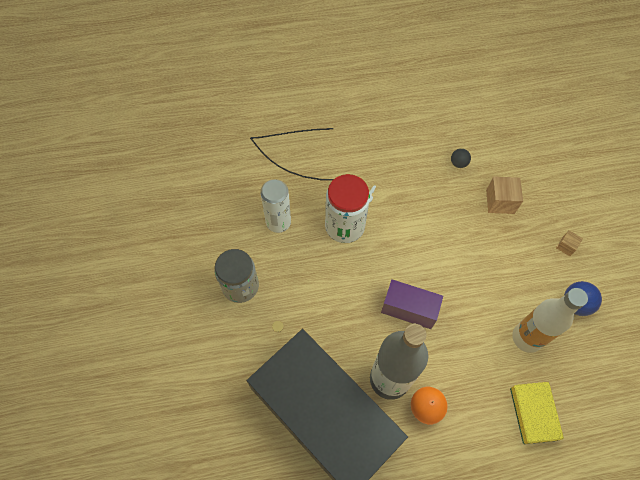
### How far away does the spot at pixel [576, 246] sit from the point where this was shot?
1138 millimeters, roughly.

### What's the depth of the spot at pixel [362, 428] in this frame?
Its depth is about 940 millimeters.

### Could you check if the spot at pixel [245, 306] is closer to the camera than 900 millimeters? True or false?
false

### From the viewpoint of this shot, is the cube @ [504, 195] under 2000 millimeters away? True or false?
true

